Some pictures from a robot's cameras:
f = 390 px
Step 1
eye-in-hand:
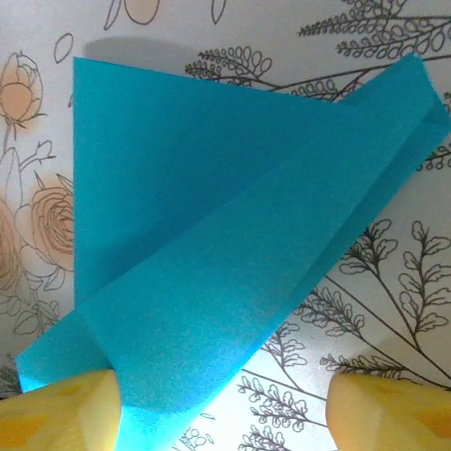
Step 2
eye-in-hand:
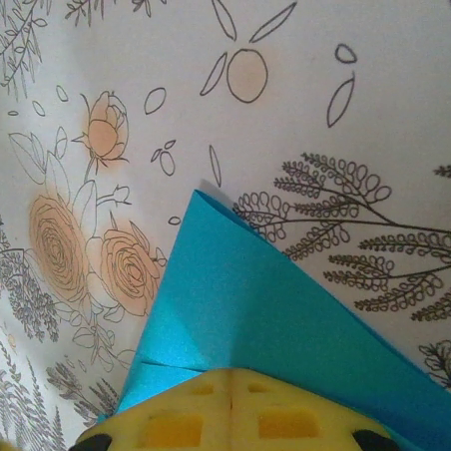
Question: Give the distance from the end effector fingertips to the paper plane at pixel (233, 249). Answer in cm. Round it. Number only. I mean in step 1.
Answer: 4

